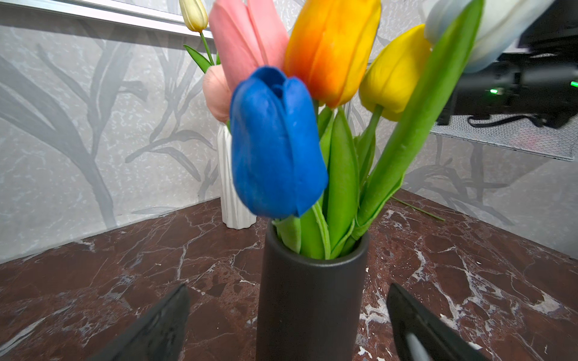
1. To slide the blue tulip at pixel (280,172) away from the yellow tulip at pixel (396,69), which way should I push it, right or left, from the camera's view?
left
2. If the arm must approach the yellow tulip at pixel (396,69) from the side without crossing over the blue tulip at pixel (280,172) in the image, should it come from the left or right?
right
